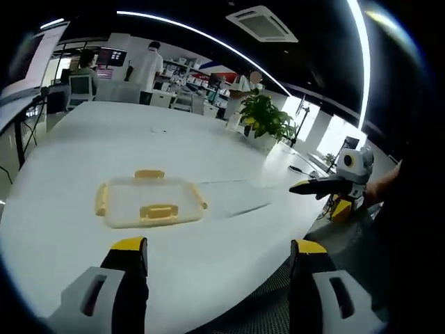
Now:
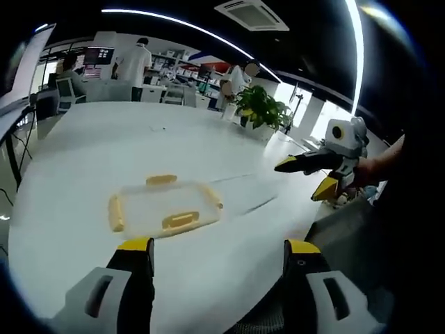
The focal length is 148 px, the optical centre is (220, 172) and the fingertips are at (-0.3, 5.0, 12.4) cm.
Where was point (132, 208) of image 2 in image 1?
[117, 196]
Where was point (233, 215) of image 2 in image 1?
[217, 216]
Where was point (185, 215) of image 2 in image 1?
[164, 207]
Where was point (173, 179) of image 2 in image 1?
[161, 175]
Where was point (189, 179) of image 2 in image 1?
[177, 176]
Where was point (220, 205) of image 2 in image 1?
[204, 205]
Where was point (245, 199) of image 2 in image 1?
[234, 202]
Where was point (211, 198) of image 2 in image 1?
[196, 197]
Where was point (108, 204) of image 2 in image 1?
[97, 191]
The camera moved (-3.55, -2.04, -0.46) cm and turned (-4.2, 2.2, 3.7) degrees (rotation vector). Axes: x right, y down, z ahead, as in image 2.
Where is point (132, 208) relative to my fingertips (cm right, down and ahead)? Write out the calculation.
In image 1: (117, 196)
Lens distortion: too large to triangulate
Estimated depth: about 21.0 cm
Right of the camera: about -14.6 cm
Down from the camera: about 6.0 cm
From the fingertips = (right, down, depth) - fingertips = (-14.6, 6.0, 21.0) - (-0.3, 5.0, 12.4) = (-14.3, 1.0, 8.6) cm
Between the fingers? no
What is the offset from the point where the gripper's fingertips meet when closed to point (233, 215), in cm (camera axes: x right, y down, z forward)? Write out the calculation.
In image 1: (217, 216)
Lens distortion: small
Without the rotation = (217, 216) rotated by (4.2, -2.2, -3.7) degrees = (214, 205)
Shift in x = 214 - 233 = -19 px
Pixels from centre = 214 - 220 = -6 px
Depth = (focal length * move right - pixels from centre * move ahead) / shift = (148 * (-3.55) - (-6) * (-0.46)) / (-19) = (-525.4 - 2.76) / (-19) = -528.16 / (-19) = 27.8 cm
Right of the camera: about 2.5 cm
Down from the camera: about 8.4 cm
From the fingertips = (right, down, depth) - fingertips = (2.5, 8.4, 27.8) - (-0.3, 5.0, 12.4) = (2.8, 3.4, 15.4) cm
Between the fingers? no
